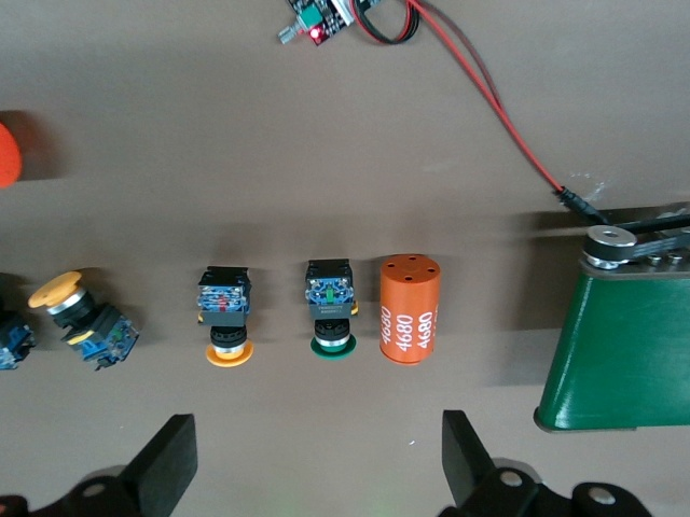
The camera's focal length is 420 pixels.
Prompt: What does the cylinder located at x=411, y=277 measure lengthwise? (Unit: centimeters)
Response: 8.8 centimeters

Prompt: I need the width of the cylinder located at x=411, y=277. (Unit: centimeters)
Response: 4.3 centimeters

